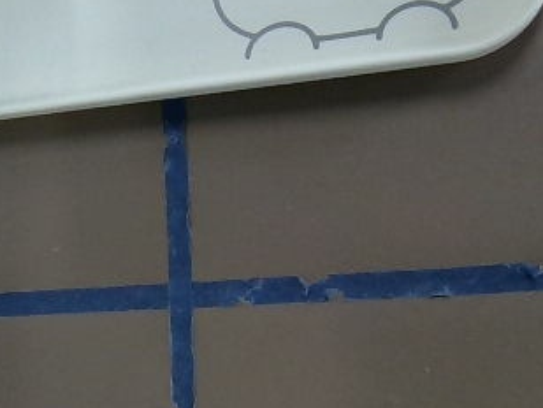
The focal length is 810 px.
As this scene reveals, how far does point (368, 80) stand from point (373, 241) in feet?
0.19

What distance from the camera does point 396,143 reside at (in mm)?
294

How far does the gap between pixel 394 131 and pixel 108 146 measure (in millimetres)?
116

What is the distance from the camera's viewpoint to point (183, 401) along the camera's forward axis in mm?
307

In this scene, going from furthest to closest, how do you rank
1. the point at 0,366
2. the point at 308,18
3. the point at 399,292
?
1. the point at 0,366
2. the point at 308,18
3. the point at 399,292

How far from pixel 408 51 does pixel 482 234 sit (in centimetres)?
6.9

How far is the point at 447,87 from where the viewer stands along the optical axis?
29.1 cm

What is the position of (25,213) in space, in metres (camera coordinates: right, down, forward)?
(-0.102, 0.004, 0.341)

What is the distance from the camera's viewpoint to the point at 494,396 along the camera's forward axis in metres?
0.27

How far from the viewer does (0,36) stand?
13.90 inches

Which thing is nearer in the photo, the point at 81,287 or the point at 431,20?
the point at 431,20

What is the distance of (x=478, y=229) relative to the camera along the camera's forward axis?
28.1 cm

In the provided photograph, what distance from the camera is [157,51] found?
328 millimetres

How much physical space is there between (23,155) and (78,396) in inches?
4.03

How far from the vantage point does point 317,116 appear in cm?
30.5

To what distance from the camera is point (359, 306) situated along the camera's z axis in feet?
0.95

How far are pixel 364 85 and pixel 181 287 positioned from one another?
103 millimetres

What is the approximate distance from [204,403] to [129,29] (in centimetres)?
15.1

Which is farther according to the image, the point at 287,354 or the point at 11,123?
the point at 11,123

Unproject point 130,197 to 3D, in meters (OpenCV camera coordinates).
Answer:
(-0.056, -0.002, 0.326)

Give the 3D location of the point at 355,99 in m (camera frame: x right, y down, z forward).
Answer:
(0.031, -0.038, 0.302)

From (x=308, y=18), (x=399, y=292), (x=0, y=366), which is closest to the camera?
(x=399, y=292)

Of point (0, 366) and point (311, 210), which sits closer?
point (311, 210)
